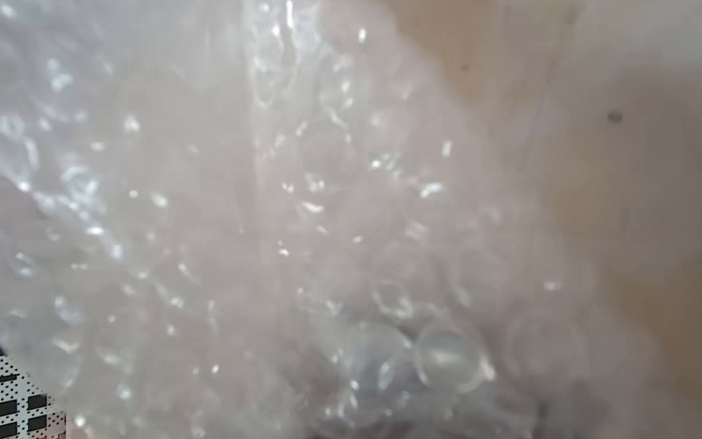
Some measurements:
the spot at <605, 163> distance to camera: 7.2 centimeters
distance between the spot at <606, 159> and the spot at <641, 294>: 2.1 centimeters
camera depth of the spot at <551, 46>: 7.8 centimeters
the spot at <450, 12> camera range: 8.9 centimeters
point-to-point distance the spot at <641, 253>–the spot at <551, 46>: 3.7 centimeters
